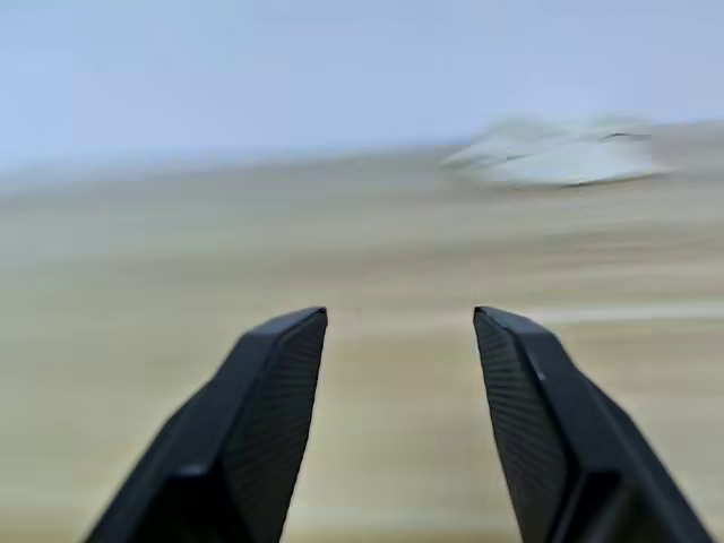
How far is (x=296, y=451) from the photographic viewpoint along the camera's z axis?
0.074 m

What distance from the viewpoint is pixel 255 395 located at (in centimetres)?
6.0

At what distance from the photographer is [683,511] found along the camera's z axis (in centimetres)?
4.9

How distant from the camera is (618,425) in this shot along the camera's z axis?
0.061m

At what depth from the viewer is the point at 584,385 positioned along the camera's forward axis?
0.063 meters

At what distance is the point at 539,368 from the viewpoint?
0.064 meters

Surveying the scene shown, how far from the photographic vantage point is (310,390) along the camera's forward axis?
0.281ft
